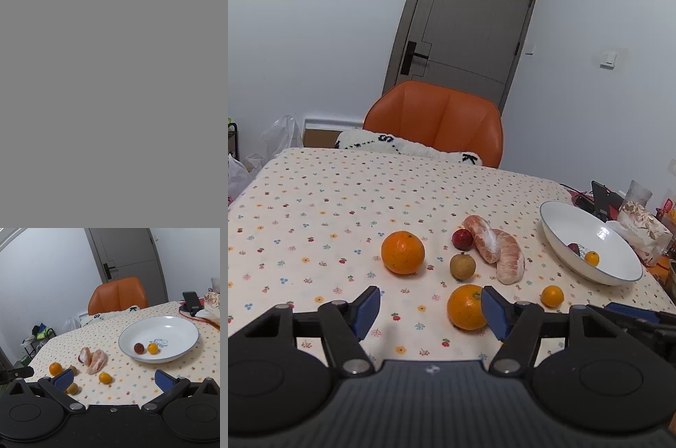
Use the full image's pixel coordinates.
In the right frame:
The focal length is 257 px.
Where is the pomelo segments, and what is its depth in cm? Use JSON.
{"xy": [495, 246], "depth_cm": 27.6}
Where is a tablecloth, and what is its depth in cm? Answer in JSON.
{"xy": [303, 213], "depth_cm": 28.4}
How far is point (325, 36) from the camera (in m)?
1.14
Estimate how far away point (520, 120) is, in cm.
154.2
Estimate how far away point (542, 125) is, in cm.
135.4
